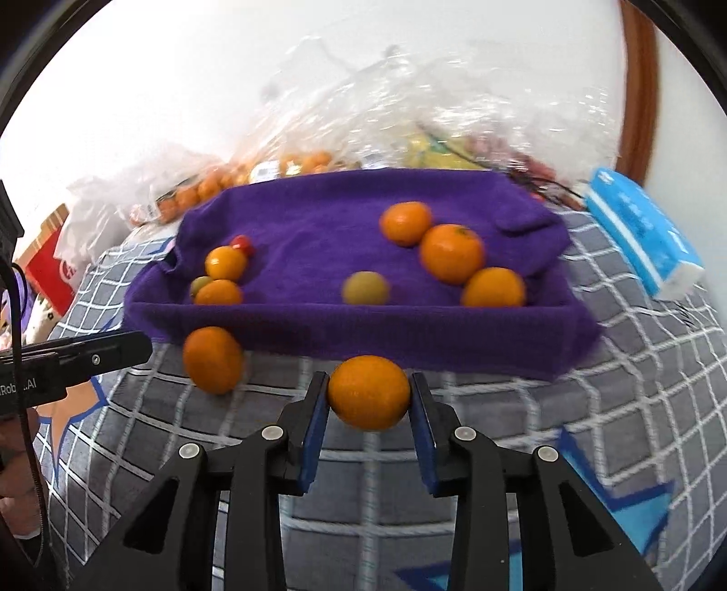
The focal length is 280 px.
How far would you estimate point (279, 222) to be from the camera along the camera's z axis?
285mm

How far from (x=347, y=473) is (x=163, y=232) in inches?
16.39

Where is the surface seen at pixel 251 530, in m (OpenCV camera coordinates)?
(-0.025, 0.046, 0.041)

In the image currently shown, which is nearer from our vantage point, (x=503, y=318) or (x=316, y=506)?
(x=316, y=506)

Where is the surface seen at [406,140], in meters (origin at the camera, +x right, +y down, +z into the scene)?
(0.048, -0.213, 0.306)

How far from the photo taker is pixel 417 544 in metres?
0.092

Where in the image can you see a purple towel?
(318,213)

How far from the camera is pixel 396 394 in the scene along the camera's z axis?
0.331 ft

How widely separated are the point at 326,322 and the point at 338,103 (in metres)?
0.340

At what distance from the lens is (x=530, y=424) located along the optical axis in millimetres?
121

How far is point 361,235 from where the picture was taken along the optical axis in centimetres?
24.8

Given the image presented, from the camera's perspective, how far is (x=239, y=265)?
0.694 feet

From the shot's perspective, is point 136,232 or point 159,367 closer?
point 159,367

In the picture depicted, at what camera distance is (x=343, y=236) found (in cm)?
25.1

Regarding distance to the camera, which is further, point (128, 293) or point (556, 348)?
point (128, 293)

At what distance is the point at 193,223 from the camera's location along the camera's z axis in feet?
0.814

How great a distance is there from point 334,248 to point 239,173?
0.282m

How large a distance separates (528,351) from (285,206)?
0.927 ft

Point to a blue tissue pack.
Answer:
(643,229)
